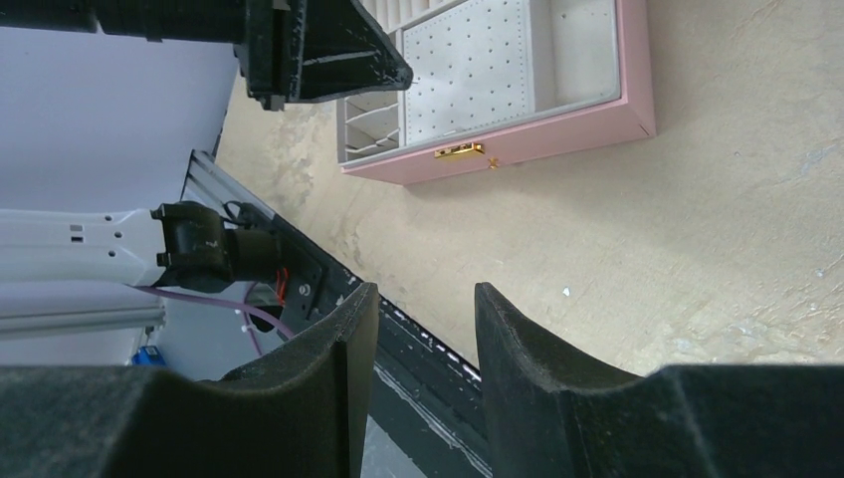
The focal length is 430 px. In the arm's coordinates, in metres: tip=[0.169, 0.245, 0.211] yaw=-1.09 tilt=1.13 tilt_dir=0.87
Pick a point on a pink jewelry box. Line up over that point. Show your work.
Pink jewelry box: at (531, 90)
Where the gripper would land: (604, 287)
Gap right in the image ≈ -0.014 m
Gap up in the image ≈ 0.119 m
Image right, in the arm's axes = (cos(yaw), sin(yaw)) = (cos(-1.09), sin(-1.09)) = (0.462, -0.887)
Image up, in the arm's axes = (-sin(yaw), cos(yaw)) = (0.887, 0.462)
Move = gap right × image right + gap up × image up = -0.014 × (0.462, -0.887) + 0.119 × (0.887, 0.462) = (0.099, 0.067) m
Goal = tip + move = (0.169, 0.245) + (0.099, 0.067) = (0.268, 0.312) m
Distance to move = √(0.099² + 0.067²) = 0.120 m
Already lined up (within 0.02 m)? 0.120 ≥ 0.02, so no
